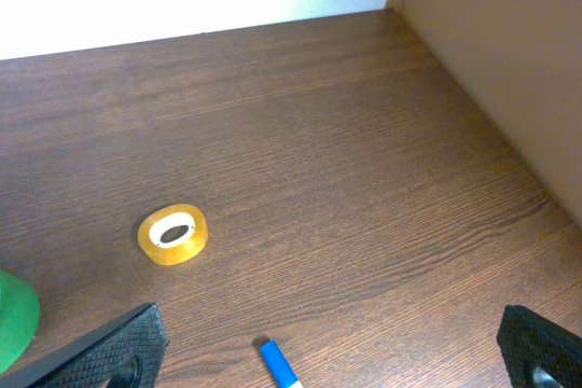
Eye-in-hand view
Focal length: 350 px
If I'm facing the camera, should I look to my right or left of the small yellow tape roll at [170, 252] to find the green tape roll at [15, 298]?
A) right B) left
A) right
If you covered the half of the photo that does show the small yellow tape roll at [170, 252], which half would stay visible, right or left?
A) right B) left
A) right
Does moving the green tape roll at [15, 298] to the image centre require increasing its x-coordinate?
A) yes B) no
A) yes
